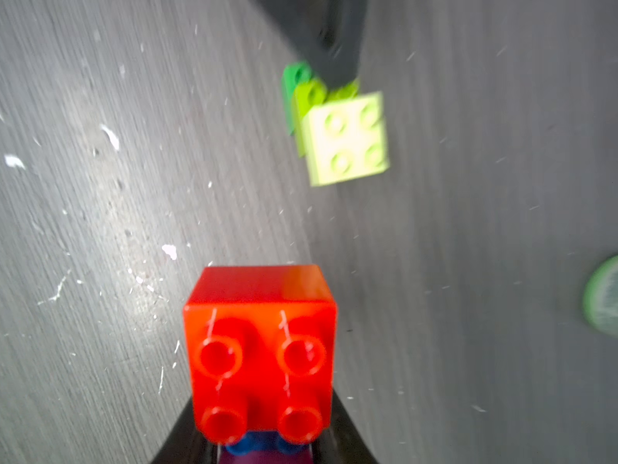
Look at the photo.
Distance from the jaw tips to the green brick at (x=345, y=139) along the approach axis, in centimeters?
~6.0 cm

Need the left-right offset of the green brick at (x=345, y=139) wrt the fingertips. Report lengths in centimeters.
3.1 cm right

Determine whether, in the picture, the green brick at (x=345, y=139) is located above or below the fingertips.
above

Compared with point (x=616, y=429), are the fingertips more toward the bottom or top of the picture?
top

